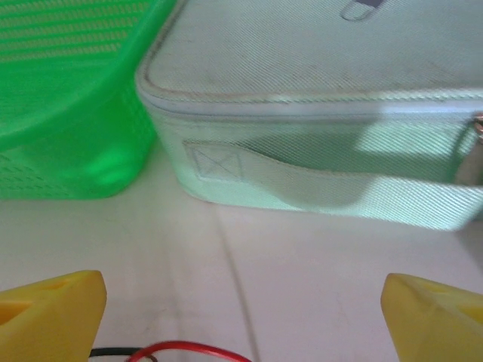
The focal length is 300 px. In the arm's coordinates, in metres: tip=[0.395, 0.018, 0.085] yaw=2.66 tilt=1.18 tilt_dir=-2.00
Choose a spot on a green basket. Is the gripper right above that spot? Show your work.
Green basket: pixel (78, 136)
Where the gripper would land: (262, 339)
Error right in the image ≈ -0.087 m
Error up in the image ≈ 0.083 m
Image right, in the arm's axes = (cos(yaw), sin(yaw)) = (cos(2.66), sin(2.66)) = (-0.886, 0.463)
Image up, in the arm's axes = (-sin(yaw), cos(yaw)) = (-0.463, -0.886)
Move = error right × image right + error up × image up = -0.087 × (-0.886, 0.463) + 0.083 × (-0.463, -0.886) = (0.039, -0.114) m
New position = tip + move = (0.395, 0.018) + (0.039, -0.114) = (0.434, -0.096) m
Length of the move = √(0.039² + (-0.114)²) = 0.120 m
Lined up (within 0.02 m)? 0.120 ≥ 0.02, so no
